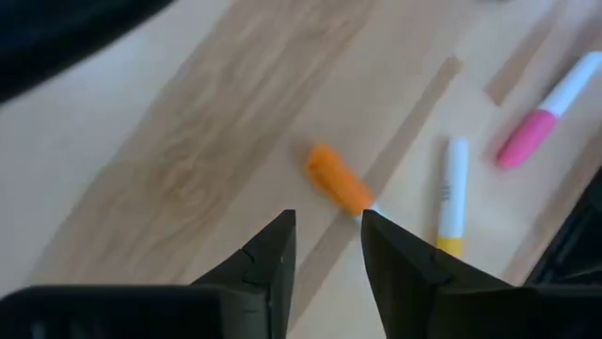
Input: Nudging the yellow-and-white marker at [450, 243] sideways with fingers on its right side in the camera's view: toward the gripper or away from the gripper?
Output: toward the gripper
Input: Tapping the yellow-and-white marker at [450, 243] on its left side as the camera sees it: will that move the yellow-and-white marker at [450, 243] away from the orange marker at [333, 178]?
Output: yes
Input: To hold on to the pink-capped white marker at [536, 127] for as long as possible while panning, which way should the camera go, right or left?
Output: right
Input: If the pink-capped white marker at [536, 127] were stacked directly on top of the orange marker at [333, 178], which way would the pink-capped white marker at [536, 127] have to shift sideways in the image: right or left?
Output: left
